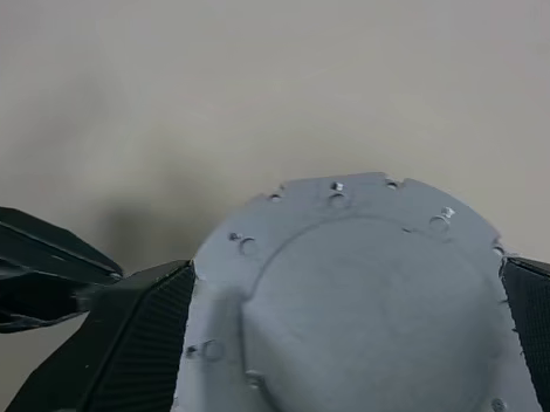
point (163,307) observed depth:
0.08 m
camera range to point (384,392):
0.09 m
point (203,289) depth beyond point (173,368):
0.02 m
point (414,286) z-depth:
0.10 m
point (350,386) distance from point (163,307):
0.04 m
